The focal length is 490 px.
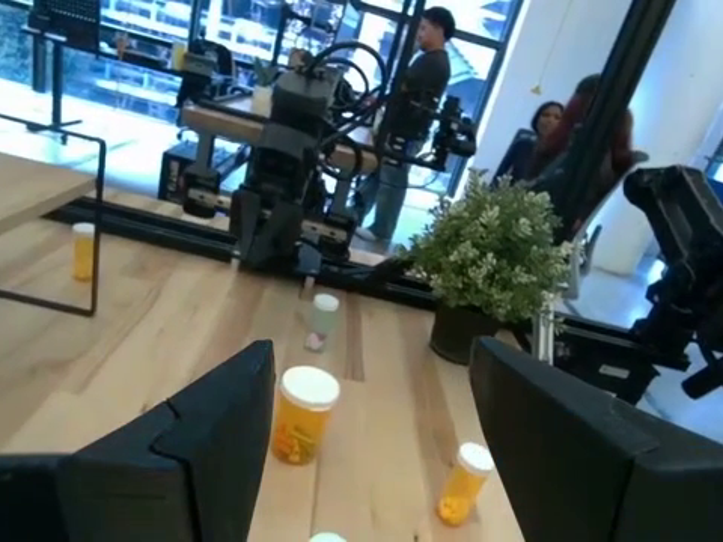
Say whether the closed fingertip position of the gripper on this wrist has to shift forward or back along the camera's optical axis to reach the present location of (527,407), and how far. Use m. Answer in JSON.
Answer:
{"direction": "back", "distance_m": 0.027}

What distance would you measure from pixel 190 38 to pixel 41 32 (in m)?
1.15

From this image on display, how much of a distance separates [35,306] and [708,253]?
84.1 centimetres

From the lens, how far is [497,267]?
51.1 cm

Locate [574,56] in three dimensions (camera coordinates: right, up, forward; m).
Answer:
(1.607, 1.627, 3.807)

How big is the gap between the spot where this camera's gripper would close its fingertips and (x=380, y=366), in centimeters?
45.0

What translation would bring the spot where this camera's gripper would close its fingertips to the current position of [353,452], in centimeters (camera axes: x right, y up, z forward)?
(-1.0, -13.4, 30.3)

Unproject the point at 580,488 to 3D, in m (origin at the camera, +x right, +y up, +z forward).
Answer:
(0.030, -0.030, 0.070)

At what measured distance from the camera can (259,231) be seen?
1.589 ft

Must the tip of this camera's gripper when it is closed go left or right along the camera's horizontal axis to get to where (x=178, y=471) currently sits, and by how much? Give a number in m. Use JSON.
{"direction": "left", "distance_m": 0.024}

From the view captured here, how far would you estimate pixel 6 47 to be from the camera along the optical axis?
11.792 ft

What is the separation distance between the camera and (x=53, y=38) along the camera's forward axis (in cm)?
347.3

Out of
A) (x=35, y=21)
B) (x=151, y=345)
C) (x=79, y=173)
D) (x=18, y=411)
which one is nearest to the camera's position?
(x=18, y=411)

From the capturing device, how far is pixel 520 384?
8.6 cm

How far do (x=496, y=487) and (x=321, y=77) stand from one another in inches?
17.32

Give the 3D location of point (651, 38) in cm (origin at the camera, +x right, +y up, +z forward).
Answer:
(35.6, 28.7, 62.5)

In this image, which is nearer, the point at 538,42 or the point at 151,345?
the point at 151,345

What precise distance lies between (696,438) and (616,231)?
15.025 feet

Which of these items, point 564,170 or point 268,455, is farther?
point 564,170

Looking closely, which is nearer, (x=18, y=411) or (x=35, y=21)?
(x=18, y=411)

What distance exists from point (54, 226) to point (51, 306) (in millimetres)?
216

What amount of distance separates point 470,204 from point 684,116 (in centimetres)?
406.5

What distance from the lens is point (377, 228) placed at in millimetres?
3075

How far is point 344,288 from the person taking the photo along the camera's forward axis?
710 mm

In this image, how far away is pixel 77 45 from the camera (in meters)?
3.50

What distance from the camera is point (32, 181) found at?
0.38 m

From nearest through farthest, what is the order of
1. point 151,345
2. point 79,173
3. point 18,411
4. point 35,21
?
1. point 18,411
2. point 79,173
3. point 151,345
4. point 35,21
